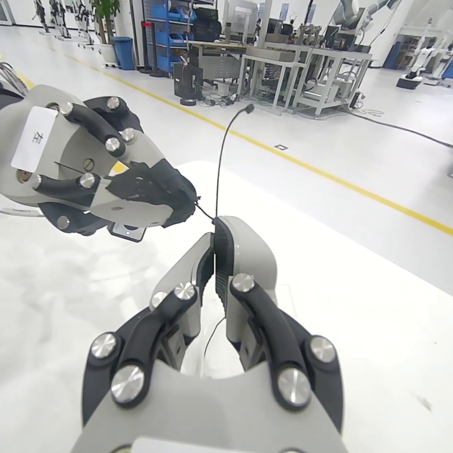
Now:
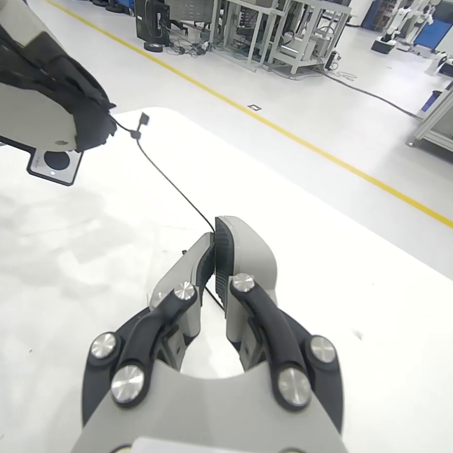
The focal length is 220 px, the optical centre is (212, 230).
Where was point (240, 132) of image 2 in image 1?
[268, 170]
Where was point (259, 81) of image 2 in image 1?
[284, 123]
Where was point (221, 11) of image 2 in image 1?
[248, 68]
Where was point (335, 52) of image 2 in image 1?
[359, 93]
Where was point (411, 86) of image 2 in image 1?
[445, 118]
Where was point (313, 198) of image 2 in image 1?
[354, 244]
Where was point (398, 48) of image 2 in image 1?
[426, 83]
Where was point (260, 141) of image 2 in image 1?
[288, 178]
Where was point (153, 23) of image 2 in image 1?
[188, 83]
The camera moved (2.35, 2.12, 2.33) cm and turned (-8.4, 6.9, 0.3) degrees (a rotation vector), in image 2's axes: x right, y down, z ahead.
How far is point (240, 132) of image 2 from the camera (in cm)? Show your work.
In image 1: (268, 170)
Lens distortion: small
Without the rotation = (268, 170) rotated by (8.4, -6.9, -0.3) degrees = (242, 135)
Disparity in y = 135 - 132 = 3 px, too small to triangulate
Depth: about 195.4 cm
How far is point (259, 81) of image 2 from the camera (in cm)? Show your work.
In image 1: (284, 123)
Lens distortion: small
Without the rotation = (284, 123) rotated by (8.4, -6.9, -0.3) degrees = (260, 84)
Disparity in y = 84 - 81 = 3 px, too small to triangulate
Depth: about 288.9 cm
